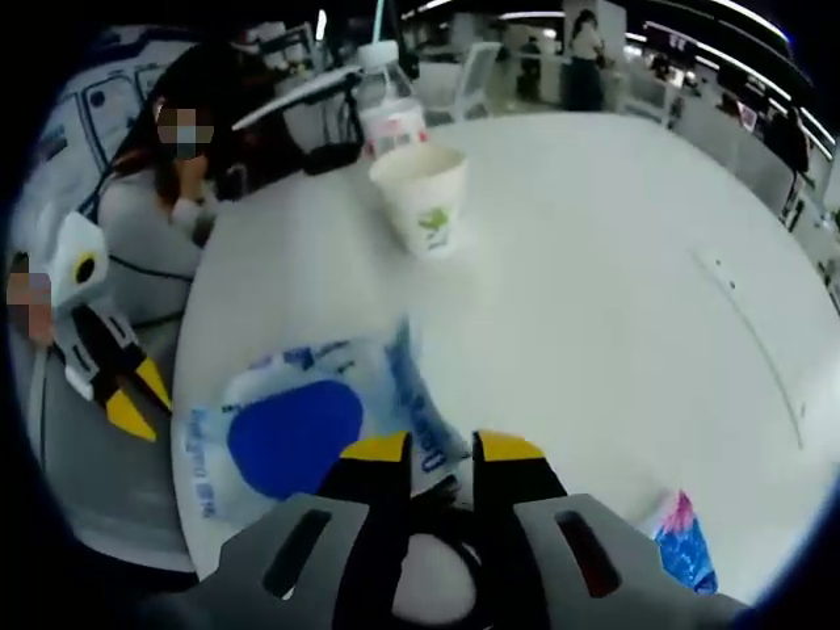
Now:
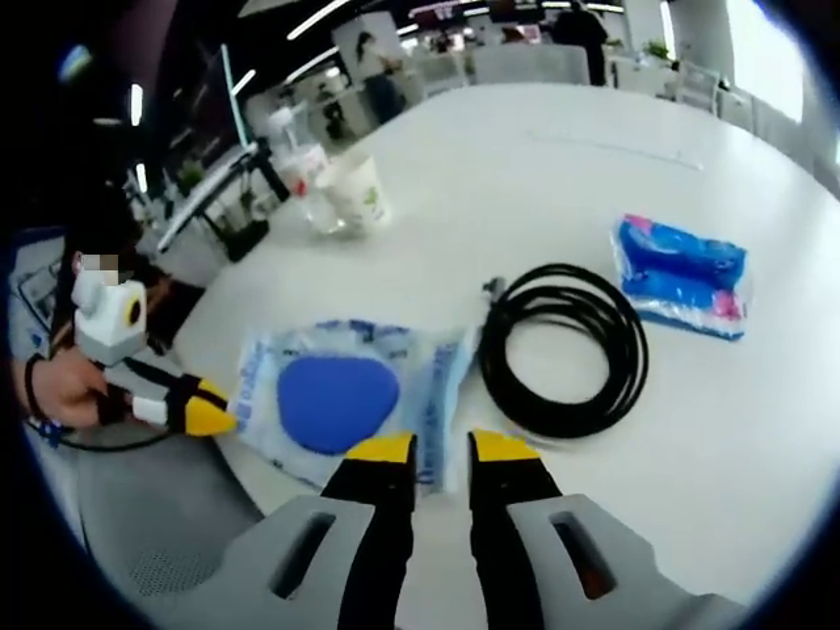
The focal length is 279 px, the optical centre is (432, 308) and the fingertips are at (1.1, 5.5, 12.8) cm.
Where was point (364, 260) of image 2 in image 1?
[392, 286]
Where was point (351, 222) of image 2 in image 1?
[399, 233]
